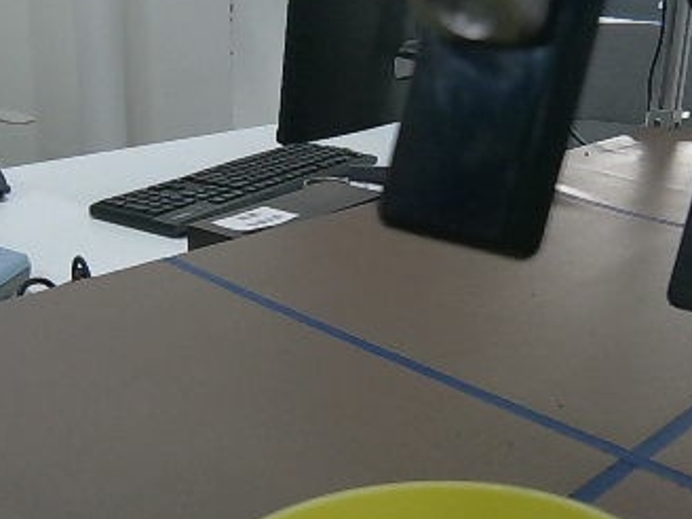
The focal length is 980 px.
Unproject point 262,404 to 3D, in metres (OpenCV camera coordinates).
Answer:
(-0.046, 0.079, 0.538)

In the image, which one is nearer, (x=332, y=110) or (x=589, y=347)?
(x=589, y=347)

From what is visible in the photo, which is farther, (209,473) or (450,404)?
(450,404)

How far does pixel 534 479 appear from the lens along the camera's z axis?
474 millimetres

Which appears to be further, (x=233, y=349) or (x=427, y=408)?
(x=233, y=349)

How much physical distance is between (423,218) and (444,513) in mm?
53

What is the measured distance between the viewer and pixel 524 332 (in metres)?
0.641

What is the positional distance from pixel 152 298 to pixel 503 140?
0.569m

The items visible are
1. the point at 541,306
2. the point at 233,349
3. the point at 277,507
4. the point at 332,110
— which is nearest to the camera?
the point at 277,507

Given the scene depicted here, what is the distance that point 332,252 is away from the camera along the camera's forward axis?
776 millimetres

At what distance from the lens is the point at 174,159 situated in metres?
1.453

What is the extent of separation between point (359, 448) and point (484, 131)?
38.2cm

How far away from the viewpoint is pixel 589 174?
1033 millimetres

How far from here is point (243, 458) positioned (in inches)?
19.13

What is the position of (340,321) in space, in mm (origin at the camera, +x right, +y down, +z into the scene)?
(-3, 41, 647)

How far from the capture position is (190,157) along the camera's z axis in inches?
57.86

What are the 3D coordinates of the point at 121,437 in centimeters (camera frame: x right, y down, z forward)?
(-11.4, 9.1, 50.0)

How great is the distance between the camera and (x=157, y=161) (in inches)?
56.50

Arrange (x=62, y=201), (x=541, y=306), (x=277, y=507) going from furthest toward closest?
(x=62, y=201) > (x=541, y=306) > (x=277, y=507)

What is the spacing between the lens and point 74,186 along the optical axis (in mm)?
1294

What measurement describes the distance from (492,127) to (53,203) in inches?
45.45

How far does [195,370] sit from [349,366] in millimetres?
91

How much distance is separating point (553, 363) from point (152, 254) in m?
0.576
